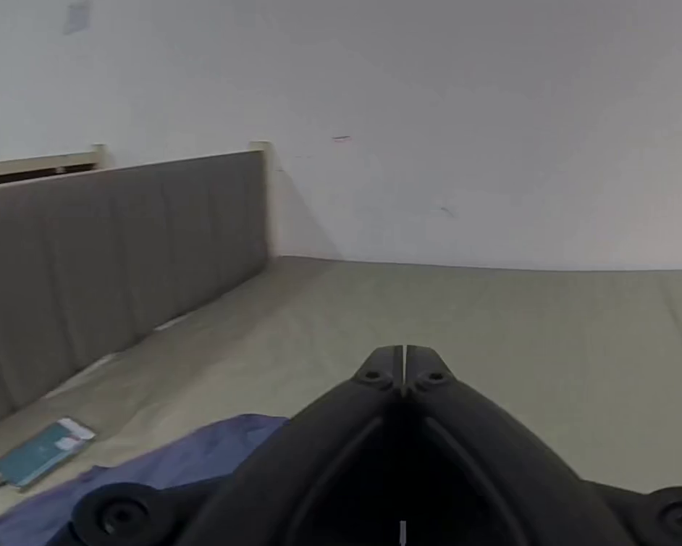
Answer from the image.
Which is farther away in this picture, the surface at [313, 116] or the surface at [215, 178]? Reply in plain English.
Of the surface at [313, 116] and the surface at [215, 178], the camera is farther from the surface at [313, 116].
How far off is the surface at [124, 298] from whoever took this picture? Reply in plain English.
Relative to the camera, the surface at [124, 298] sits at a depth of 78.9 centimeters.
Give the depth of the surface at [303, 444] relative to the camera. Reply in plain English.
Seen from the camera, the surface at [303, 444] lies at a depth of 7.7 centimeters.
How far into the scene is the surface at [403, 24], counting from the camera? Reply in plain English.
The surface at [403, 24] lies at roughly 103.0 centimeters from the camera.
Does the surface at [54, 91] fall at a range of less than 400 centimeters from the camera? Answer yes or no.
yes
